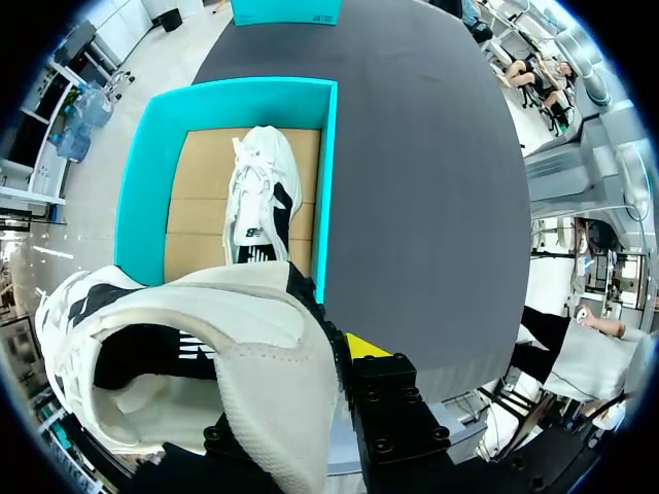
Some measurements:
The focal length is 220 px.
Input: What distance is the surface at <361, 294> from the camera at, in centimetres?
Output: Its depth is about 38.2 cm.
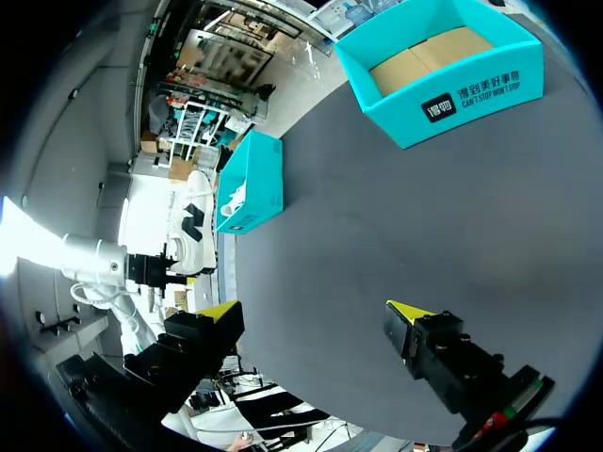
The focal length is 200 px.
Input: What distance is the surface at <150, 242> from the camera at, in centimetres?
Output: Its depth is about 317.9 cm.
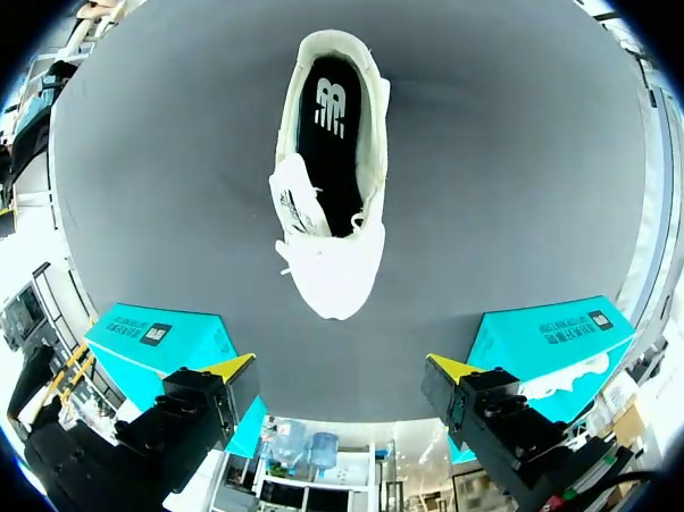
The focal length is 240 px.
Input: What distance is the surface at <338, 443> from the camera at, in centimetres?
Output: Its depth is about 198.3 cm.
